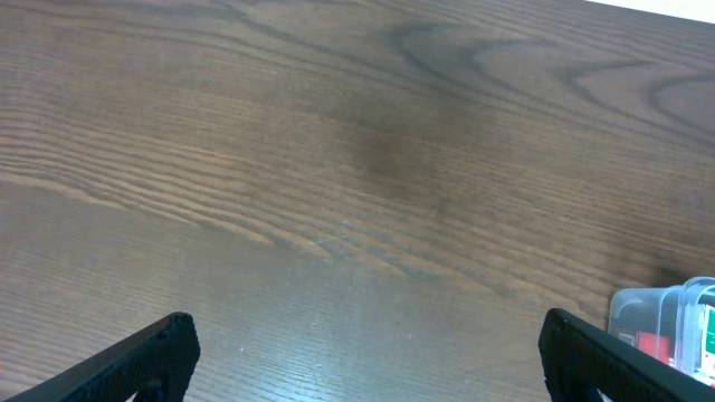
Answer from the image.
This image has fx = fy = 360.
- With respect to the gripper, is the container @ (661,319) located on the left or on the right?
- right
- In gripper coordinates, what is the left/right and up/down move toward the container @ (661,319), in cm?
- right 25.0 centimetres / down 14.6 centimetres
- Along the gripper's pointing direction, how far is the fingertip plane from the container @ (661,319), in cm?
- 15.3 centimetres
